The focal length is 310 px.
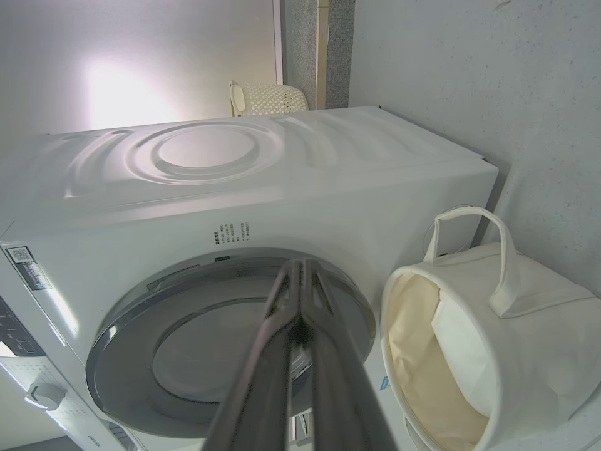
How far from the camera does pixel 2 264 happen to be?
35.1 cm

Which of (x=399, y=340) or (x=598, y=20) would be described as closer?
(x=598, y=20)

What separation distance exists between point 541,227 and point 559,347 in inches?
7.56

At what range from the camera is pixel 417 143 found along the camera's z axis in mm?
572

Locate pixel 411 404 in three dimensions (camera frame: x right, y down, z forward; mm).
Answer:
(194, 313, 534)

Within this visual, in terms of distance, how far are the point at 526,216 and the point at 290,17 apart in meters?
0.897

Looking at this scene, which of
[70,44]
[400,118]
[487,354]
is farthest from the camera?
[70,44]

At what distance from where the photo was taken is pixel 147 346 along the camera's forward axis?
0.456 metres

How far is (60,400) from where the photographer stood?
1.677 feet

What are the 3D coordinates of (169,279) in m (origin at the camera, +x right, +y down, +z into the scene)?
(-0.170, 0.069, 0.399)

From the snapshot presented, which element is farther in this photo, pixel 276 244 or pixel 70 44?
pixel 70 44

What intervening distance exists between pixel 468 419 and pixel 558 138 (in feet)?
1.460

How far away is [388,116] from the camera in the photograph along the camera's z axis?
730mm

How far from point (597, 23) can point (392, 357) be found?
0.559 m

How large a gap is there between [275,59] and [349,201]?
2.857ft

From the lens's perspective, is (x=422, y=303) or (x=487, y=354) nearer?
(x=487, y=354)

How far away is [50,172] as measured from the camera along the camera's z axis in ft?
1.558

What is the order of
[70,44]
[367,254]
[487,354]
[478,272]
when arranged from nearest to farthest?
[487,354] < [478,272] < [367,254] < [70,44]

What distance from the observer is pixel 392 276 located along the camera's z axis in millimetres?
478

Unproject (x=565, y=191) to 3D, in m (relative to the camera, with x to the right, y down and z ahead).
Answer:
(0.356, -0.045, 0.403)

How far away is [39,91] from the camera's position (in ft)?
3.111

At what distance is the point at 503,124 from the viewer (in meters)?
0.484

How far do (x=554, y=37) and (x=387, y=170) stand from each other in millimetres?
270
